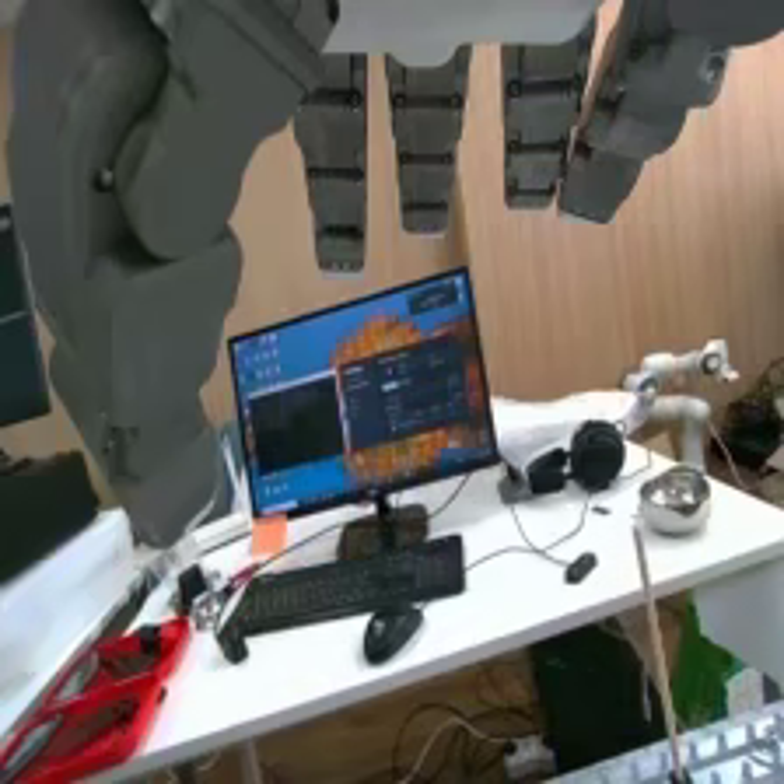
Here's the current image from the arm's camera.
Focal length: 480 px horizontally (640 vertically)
**Viewed from the camera, which direction does the monitor at <379, 397> move if it trades places with the stick at <659, 663>: right or left?**
right

**If the monitor at <379, 397> is dragged toward the stick at <659, 663>, which side of the monitor at <379, 397> trails, left or right?**
left

**In a top-to-bottom list of what's in the photo, would the stick at <659, 663> be placed after the monitor at <379, 397>?**
yes

